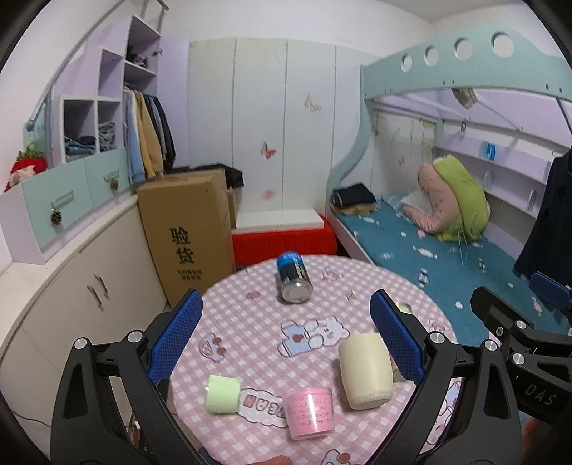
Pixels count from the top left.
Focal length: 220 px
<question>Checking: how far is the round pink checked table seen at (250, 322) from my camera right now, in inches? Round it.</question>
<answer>About 16 in.</answer>
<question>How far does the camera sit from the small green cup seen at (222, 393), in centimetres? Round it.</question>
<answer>About 22 cm.</answer>
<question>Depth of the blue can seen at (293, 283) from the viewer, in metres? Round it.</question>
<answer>About 0.42 m.</answer>
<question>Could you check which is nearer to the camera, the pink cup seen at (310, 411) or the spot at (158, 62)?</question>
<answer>The pink cup seen at (310, 411).</answer>
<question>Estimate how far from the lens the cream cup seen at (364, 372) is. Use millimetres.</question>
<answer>About 235 mm.</answer>
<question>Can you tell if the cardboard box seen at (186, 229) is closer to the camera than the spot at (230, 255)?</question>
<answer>Yes.</answer>
